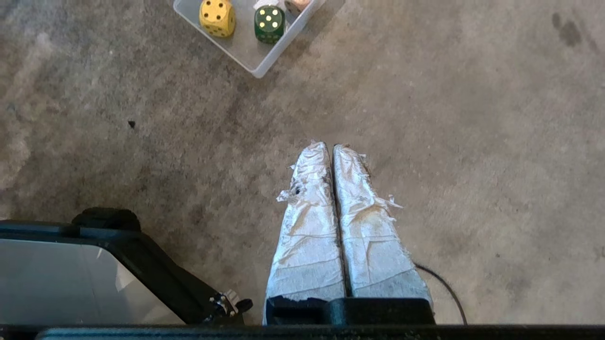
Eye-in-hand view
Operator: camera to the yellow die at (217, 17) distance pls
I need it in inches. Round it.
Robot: 21 in
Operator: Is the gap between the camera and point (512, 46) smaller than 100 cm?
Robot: yes
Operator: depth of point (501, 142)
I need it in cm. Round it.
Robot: 59 cm
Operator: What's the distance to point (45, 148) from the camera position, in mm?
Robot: 577 mm
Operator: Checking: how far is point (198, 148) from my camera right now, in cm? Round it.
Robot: 58 cm
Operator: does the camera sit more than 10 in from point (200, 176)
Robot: yes
